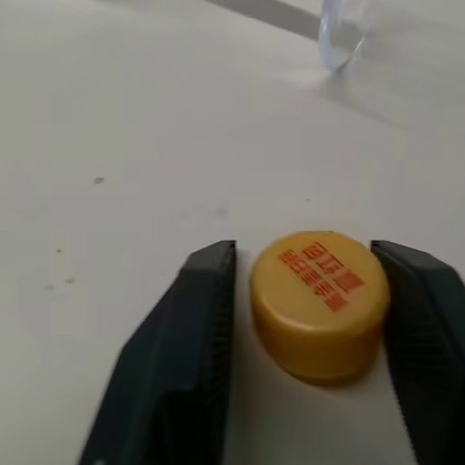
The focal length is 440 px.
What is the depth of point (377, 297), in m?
0.082
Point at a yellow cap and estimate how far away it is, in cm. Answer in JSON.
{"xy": [319, 302], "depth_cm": 8.7}
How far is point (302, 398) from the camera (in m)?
0.092
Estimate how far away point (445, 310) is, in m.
0.068
